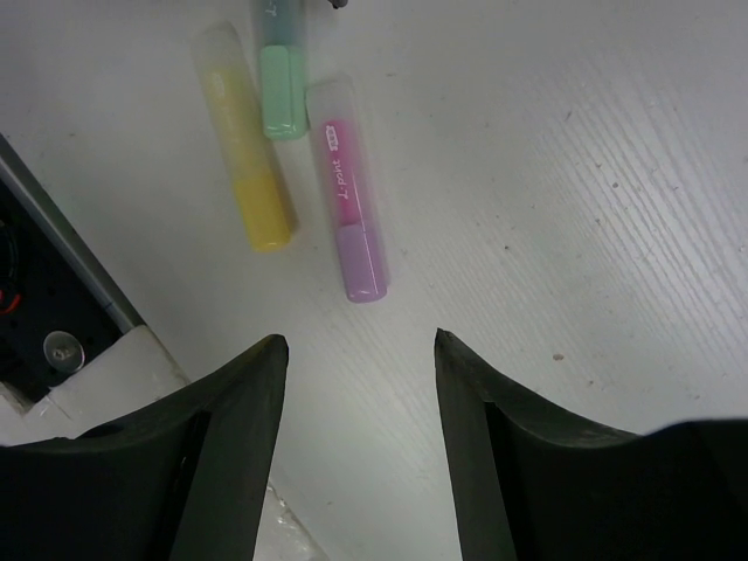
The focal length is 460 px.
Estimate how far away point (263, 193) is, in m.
0.250
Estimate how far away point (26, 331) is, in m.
0.307
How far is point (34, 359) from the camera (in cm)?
31.1
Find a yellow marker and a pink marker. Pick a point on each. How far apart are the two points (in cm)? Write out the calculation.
Yellow marker: pixel (216, 49), depth: about 24.9 cm
Pink marker: pixel (331, 111), depth: about 24.1 cm
Offset in the image plane: about 7.3 cm
Depth offset = 24.9 - 24.1 = 0.8 cm
Distance = sqrt(offset in the image plane^2 + depth offset^2) = sqrt(7.3^2 + 0.8^2) = 7.3 cm
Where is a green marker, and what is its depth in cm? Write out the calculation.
Location: (282, 59)
Edge pixels: (261, 70), (304, 68)
Apparent size = sqrt((304 - 261)^2 + (70 - 68)^2) = 43 px
True size: about 2.2 cm
Depth = focal length * true size / apparent size = 460 * 2.2 / 43 = 23.5 cm
